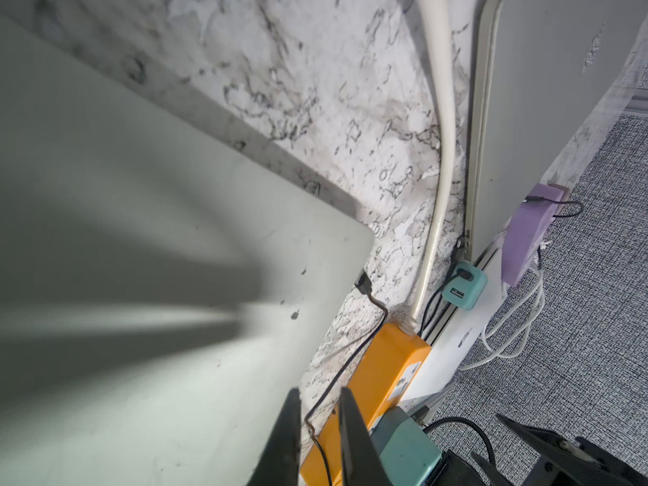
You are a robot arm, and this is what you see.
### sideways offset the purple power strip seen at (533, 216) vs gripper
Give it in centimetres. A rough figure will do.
right by 26

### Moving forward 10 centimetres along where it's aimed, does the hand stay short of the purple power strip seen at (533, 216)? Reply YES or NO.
YES

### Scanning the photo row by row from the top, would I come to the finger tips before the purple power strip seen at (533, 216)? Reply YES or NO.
NO

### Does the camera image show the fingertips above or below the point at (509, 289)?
below

